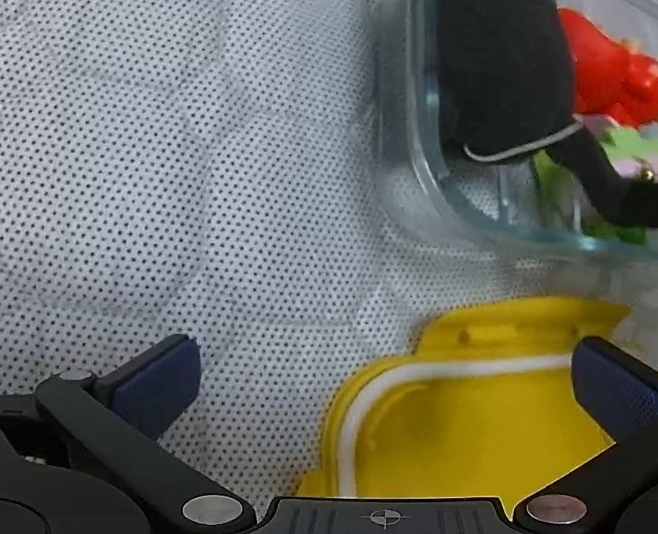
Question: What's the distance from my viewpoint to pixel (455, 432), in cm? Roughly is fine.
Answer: 20 centimetres

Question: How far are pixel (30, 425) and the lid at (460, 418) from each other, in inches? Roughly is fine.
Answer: 6 inches

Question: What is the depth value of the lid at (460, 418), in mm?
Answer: 205 millimetres

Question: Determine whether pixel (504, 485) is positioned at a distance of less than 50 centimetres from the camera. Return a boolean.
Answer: True

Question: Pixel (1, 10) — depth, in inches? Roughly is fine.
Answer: 6 inches

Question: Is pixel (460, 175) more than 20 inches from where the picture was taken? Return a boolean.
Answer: False

